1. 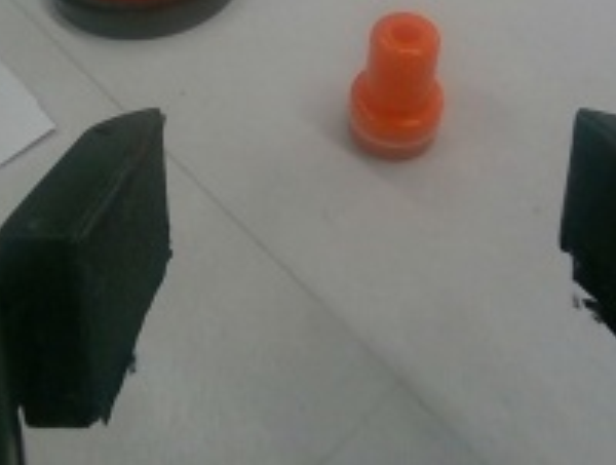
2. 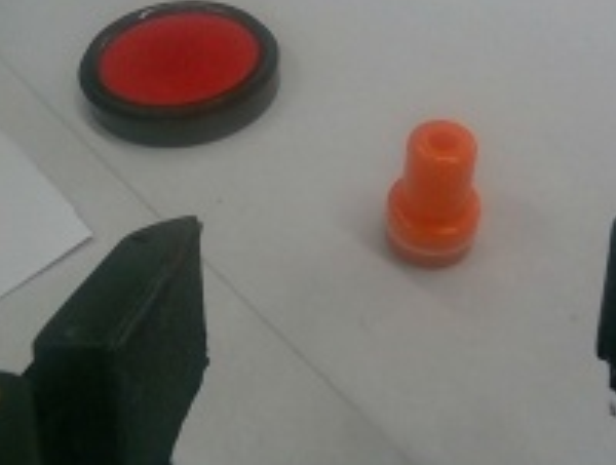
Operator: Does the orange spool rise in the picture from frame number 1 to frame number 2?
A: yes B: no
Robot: B: no
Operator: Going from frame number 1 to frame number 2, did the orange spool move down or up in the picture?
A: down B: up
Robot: A: down
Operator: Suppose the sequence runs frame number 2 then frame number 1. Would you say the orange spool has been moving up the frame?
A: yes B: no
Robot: A: yes
